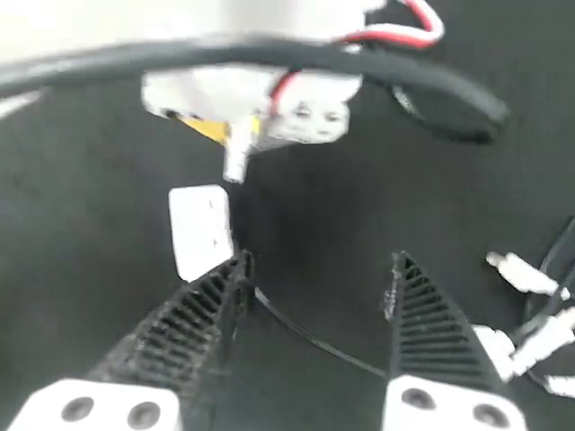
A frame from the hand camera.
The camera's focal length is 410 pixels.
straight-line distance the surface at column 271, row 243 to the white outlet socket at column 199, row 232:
0.044 m.
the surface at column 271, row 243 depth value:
0.243 m.
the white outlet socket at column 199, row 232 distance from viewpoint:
0.225 m.
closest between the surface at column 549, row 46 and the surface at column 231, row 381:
The surface at column 231, row 381.
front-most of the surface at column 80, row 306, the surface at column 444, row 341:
The surface at column 444, row 341.
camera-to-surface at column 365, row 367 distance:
0.238 m.
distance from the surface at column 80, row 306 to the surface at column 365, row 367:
0.164 m.
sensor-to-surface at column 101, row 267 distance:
0.229 m.
